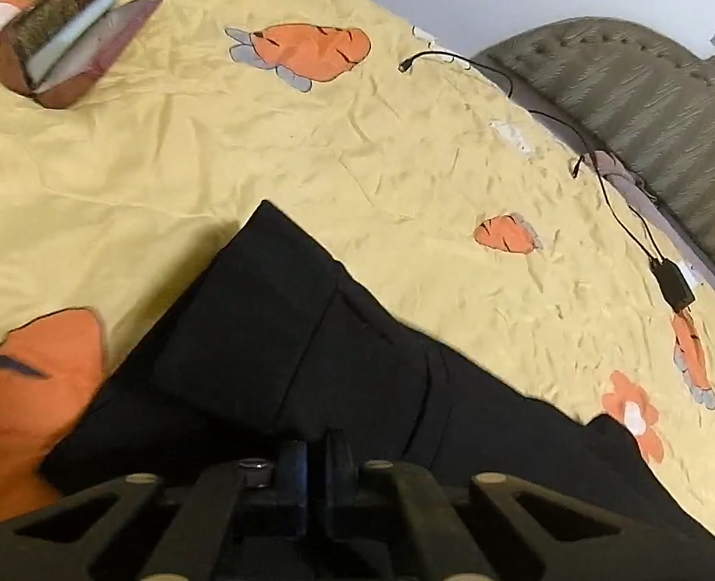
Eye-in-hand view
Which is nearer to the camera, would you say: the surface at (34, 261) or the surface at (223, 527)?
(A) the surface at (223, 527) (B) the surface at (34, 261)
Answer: (A) the surface at (223, 527)
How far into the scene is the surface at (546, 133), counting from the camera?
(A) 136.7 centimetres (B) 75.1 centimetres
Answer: (B) 75.1 centimetres
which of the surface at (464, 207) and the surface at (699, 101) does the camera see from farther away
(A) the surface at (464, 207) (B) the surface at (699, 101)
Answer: (B) the surface at (699, 101)
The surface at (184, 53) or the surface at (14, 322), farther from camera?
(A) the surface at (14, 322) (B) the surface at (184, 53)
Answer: (B) the surface at (184, 53)
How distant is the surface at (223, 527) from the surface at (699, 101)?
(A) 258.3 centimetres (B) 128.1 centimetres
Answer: (B) 128.1 centimetres
